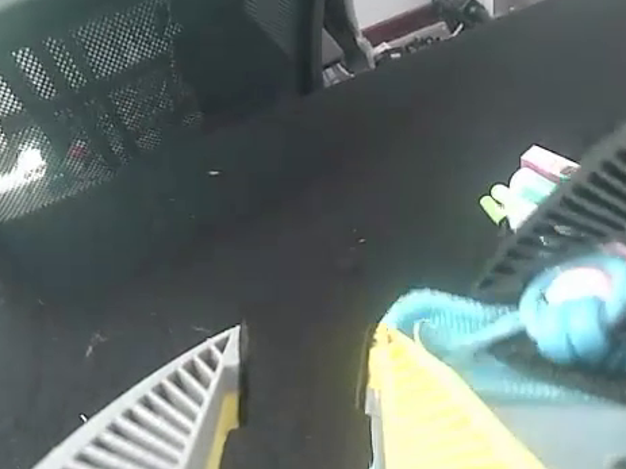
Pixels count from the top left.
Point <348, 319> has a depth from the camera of 16.4 inches.
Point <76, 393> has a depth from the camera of 16.9 inches.
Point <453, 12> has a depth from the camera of 54.3 inches.
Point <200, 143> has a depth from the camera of 23.8 inches.
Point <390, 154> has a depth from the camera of 20.2 inches.
